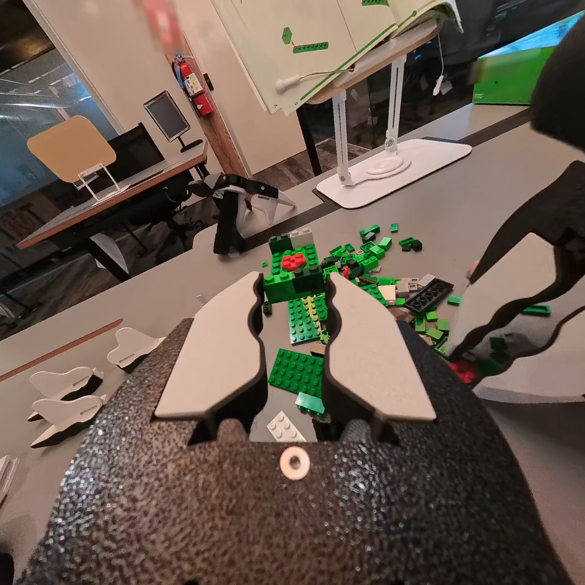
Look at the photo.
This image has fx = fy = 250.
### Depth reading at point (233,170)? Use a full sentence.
The distance between the lens and point (233,170) is 7.4 ft.

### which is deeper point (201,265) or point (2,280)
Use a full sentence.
In this photo, of point (201,265) and point (2,280), the more distant one is point (2,280).

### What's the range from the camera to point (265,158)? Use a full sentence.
The distance from the camera to point (265,158) comes out to 11.6 ft.

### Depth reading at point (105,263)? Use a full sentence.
In camera coordinates, point (105,263) has a depth of 6.3 ft.

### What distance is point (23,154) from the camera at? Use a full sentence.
From the look of it, point (23,154) is 9.7 ft from the camera.

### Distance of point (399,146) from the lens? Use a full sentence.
Point (399,146) appears at a camera distance of 1.6 ft.

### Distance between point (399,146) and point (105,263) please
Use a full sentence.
The 3D distance between point (399,146) and point (105,263) comes to 7.3 ft.

